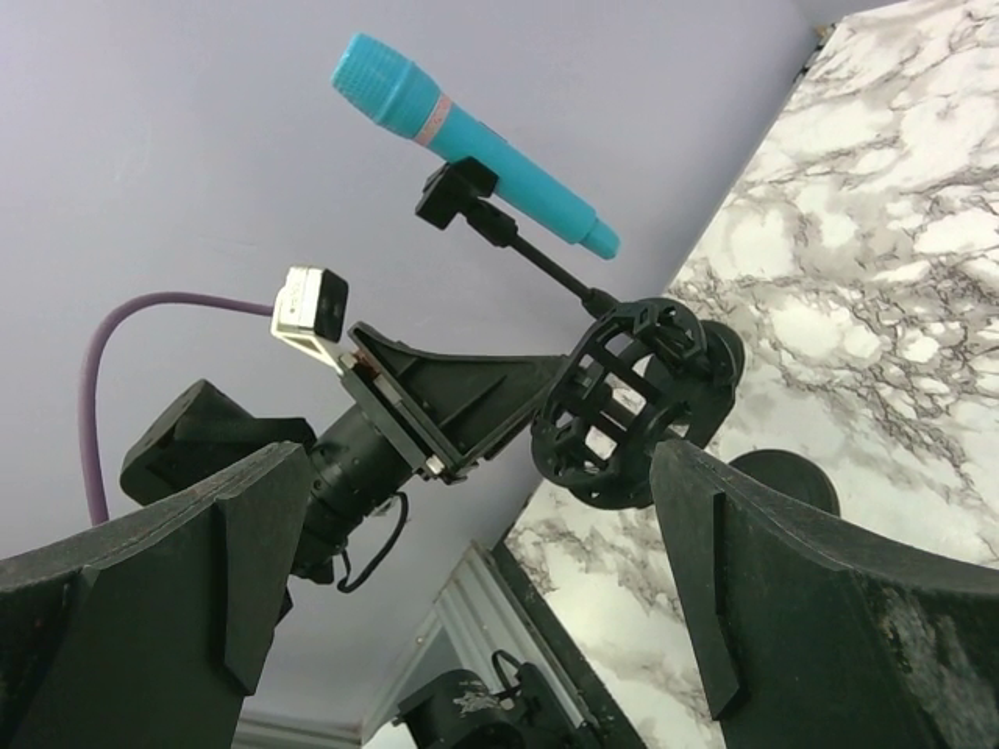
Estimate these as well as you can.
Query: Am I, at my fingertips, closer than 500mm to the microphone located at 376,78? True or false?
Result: true
